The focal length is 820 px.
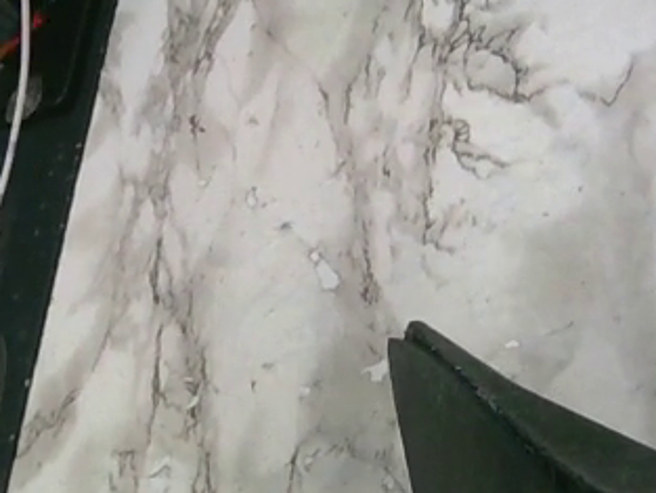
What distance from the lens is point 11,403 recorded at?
1.190 feet

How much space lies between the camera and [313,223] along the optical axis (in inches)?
12.05

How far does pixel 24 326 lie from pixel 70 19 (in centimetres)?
18.1

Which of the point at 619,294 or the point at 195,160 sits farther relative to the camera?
the point at 195,160

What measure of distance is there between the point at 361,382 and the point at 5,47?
1.102 feet

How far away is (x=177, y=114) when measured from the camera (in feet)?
1.232

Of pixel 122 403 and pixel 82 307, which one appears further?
pixel 82 307

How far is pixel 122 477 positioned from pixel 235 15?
0.211 meters

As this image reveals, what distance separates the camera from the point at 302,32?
350 mm

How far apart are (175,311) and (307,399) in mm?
78

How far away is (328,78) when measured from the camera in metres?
0.330

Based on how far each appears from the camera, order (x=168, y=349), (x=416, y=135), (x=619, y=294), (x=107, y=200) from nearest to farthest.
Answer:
(x=619, y=294), (x=416, y=135), (x=168, y=349), (x=107, y=200)

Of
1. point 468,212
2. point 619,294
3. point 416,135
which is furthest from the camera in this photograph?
point 416,135

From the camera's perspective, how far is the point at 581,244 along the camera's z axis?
24.9 centimetres

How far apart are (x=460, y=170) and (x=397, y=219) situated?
2.6 centimetres

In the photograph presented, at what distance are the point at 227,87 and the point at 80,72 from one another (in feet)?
0.382

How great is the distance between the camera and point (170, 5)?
412 millimetres

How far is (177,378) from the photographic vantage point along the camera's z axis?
1.029 ft

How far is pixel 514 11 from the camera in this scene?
0.964 feet

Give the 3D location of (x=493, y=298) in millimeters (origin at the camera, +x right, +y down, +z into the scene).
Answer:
(49, 16, 257)

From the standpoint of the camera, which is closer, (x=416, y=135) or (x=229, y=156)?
(x=416, y=135)

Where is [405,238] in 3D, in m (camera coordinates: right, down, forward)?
(0.025, -0.003, 0.282)

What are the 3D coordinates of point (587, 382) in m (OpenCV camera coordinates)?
(0.070, 0.037, 0.233)
